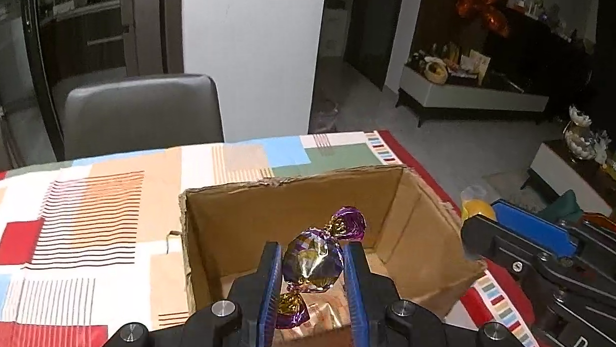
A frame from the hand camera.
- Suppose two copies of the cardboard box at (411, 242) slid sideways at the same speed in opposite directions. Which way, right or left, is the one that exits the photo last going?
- Left.
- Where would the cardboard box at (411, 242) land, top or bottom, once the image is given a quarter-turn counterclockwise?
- Top.
